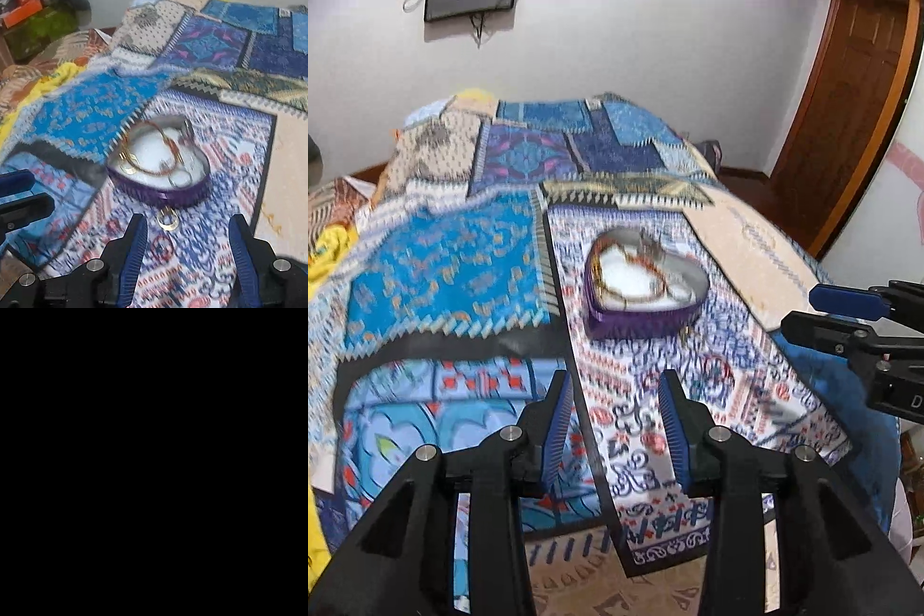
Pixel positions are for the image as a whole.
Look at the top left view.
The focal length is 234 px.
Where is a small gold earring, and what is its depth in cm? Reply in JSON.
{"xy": [168, 221], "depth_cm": 20.9}
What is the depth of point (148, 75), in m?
0.452
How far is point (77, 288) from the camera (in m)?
0.064
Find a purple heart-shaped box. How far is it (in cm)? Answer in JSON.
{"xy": [162, 191], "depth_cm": 20.1}
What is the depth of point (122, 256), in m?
0.085
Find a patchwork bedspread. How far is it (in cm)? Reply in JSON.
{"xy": [306, 156], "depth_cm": 25.6}
